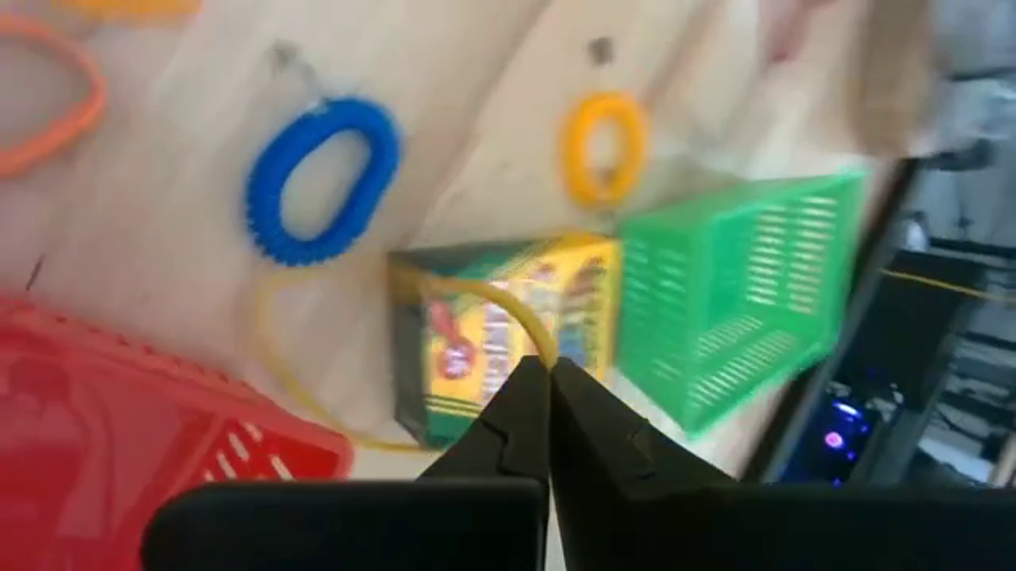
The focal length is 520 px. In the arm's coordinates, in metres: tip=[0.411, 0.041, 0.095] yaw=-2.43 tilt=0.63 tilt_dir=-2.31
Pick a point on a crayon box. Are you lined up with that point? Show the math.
Crayon box: at (500, 343)
Spot straight below the gripper: (368, 274)
Gap right in the image ≈ 0.040 m
Gap up in the image ≈ -0.028 m
Image right, in the arm's axes = (cos(yaw), sin(yaw)) = (cos(-2.43), sin(-2.43)) = (-0.757, -0.653)
Image up, in the arm's axes = (-sin(yaw), cos(yaw)) = (0.653, -0.757)
Move = gap right × image right + gap up × image up = 0.040 × (-0.757, -0.653) + (-0.028) × (0.653, -0.757) = (-0.049, -0.005) m
New position = tip + move = (0.411, 0.041) + (-0.049, -0.005) = (0.362, 0.036) m
Distance to move = √((-0.049)² + (-0.005)²) = 0.049 m
Lined up (within 0.02 m)? 0.049 ≥ 0.02, so no
